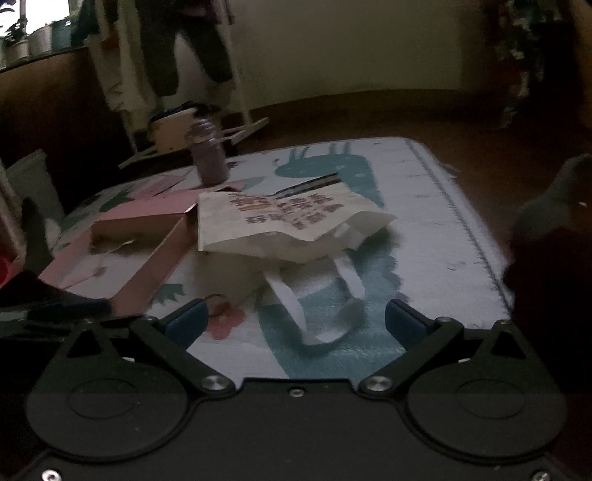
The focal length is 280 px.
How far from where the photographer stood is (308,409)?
49 mm

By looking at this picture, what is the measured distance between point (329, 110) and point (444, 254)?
1.337 m

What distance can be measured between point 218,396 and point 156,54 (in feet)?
4.092

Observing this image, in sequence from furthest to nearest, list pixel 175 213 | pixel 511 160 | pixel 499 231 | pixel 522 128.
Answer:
pixel 522 128 > pixel 511 160 > pixel 175 213 > pixel 499 231

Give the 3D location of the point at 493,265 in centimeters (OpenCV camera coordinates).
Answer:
(26.5, 3.4, 30.4)

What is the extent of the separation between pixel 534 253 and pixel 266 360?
13.73 inches

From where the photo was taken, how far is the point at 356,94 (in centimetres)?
138.1

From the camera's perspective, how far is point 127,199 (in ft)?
2.872

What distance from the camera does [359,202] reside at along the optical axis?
422mm

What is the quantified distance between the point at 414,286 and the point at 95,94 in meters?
1.815

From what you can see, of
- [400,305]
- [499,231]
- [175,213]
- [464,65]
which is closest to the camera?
[400,305]

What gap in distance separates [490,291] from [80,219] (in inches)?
50.30

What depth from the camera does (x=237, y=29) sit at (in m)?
1.250

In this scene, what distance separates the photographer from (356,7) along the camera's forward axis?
1081mm

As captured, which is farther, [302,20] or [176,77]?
[302,20]

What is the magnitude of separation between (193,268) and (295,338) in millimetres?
235

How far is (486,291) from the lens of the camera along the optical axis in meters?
0.276

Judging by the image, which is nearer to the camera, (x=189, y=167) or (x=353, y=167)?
(x=353, y=167)

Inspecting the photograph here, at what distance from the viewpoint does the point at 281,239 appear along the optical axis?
1.181 feet

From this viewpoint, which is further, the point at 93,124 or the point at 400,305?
the point at 93,124

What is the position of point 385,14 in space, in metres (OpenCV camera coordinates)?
(0.483, -1.234, 1.069)

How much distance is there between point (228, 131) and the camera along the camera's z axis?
4.074ft

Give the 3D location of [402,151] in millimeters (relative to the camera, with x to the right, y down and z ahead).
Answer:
(291, -247, 701)
